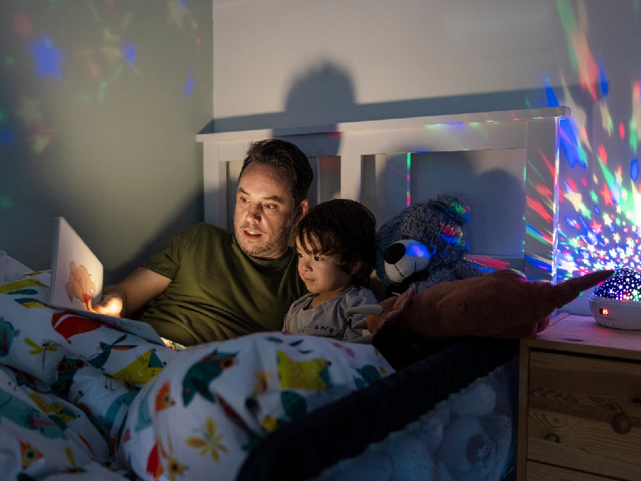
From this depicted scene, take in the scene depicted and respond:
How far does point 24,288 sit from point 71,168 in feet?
1.95

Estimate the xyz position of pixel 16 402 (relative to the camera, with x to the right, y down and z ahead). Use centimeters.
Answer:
(-45, 24, 87)

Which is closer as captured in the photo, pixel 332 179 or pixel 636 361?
pixel 636 361

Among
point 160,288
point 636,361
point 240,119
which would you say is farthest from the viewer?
point 240,119

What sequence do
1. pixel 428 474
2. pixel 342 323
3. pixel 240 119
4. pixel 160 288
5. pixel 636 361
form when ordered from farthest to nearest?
pixel 240 119 > pixel 160 288 > pixel 342 323 > pixel 636 361 > pixel 428 474

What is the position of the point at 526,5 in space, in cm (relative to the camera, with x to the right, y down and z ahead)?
(58, -66, 171)

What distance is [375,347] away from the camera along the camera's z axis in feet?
3.84

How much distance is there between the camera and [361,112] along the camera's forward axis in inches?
77.4

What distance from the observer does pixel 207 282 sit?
5.57 feet

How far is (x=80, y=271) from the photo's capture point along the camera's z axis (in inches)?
56.6

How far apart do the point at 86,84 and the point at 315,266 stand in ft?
3.11

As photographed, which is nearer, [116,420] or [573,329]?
[116,420]

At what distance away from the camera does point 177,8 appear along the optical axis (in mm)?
2106

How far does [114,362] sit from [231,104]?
4.50 ft

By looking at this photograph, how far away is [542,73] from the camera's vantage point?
5.55ft

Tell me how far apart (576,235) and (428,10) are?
0.81 metres

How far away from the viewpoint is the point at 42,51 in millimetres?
1663

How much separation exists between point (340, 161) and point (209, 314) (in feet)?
2.29

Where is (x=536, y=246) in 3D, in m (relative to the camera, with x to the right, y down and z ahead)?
(0.59, 0.02, 1.64)

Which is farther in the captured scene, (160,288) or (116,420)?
(160,288)

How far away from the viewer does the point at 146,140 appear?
200 cm

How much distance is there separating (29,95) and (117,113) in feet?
1.01

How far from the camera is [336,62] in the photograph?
2.01 meters
